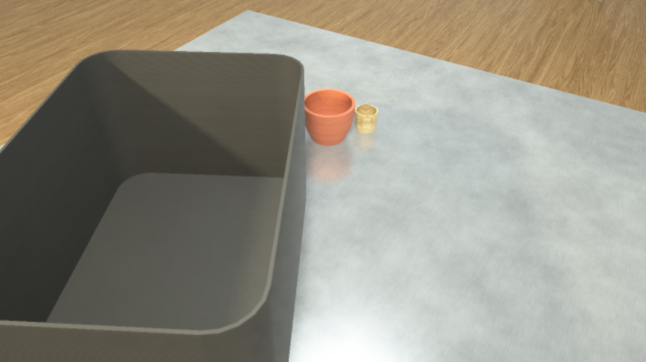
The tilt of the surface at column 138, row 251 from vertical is 90 degrees.
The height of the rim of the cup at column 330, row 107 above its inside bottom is 2 in.
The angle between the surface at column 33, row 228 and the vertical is 0 degrees.
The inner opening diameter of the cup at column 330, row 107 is 3 in.
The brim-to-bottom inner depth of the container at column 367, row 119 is 1 in.
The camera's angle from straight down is 49 degrees.
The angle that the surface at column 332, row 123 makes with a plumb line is 3 degrees.
